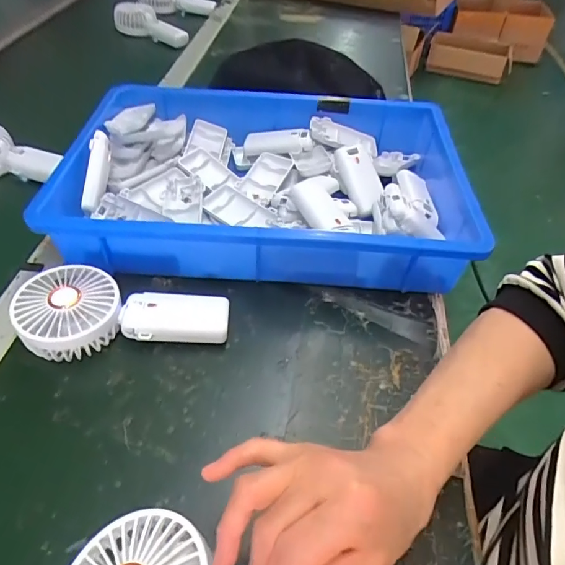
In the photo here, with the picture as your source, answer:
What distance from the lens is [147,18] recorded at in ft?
3.401

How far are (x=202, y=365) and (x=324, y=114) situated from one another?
15.32 inches

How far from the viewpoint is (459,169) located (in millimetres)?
514

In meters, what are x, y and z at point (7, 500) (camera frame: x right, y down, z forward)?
(-0.192, 0.152, 0.315)

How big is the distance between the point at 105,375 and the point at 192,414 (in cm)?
8.8

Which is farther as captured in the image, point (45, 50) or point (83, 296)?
point (45, 50)

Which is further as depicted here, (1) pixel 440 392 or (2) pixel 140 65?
(2) pixel 140 65

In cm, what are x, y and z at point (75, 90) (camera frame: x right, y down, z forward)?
(-49.5, -45.9, 107.5)

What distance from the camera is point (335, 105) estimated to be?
2.012 feet

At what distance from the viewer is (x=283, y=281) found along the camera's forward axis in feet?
1.520

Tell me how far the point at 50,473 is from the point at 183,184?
1.077 ft

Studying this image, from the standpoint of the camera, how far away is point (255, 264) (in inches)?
17.38

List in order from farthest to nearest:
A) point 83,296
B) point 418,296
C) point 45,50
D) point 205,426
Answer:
1. point 45,50
2. point 418,296
3. point 83,296
4. point 205,426

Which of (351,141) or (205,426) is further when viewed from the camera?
(351,141)

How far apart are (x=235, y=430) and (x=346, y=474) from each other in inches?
6.05

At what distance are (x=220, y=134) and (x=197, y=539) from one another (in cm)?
52.0

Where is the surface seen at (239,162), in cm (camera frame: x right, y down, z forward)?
(-5.9, -16.6, 62.1)

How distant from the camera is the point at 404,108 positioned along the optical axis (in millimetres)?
594

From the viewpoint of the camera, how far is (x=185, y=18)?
1.154m

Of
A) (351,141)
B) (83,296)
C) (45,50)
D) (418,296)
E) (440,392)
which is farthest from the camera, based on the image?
(45,50)

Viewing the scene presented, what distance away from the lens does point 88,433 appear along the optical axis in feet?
1.168

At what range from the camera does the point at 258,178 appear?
1.848ft

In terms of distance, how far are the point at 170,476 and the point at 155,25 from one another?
1.047 m
